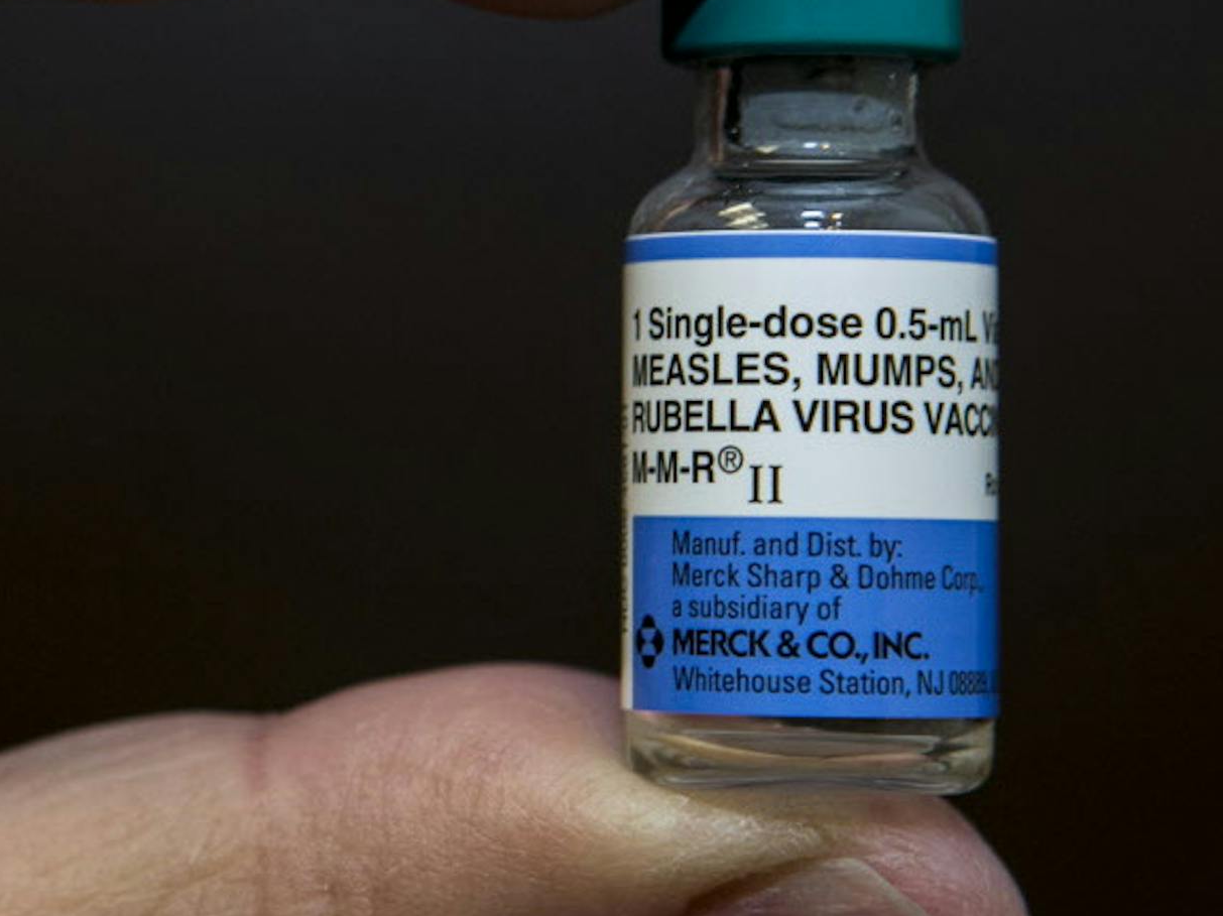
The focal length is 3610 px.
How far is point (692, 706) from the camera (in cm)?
15.8
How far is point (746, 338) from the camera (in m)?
0.158
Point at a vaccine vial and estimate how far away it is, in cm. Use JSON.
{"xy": [815, 388], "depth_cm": 15.7}
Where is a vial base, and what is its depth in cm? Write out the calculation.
Location: (811, 750)
Opposite edges: (627, 747), (993, 756)
Apparent span = sqrt((993 - 627)^2 + (756 - 747)^2) = 366 px
True span: about 1.6 cm
Distance = focal length * true span / apparent span = 3610 * 1.6 / 366 = 15.8 cm
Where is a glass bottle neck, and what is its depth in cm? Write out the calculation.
Location: (807, 115)
Opposite edges: (696, 118), (912, 112)
Apparent span = sqrt((912 - 696)^2 + (118 - 112)^2) = 216 px
True span: about 1.0 cm
Distance = focal length * true span / apparent span = 3610 * 1.0 / 216 = 16.7 cm
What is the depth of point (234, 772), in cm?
16.6
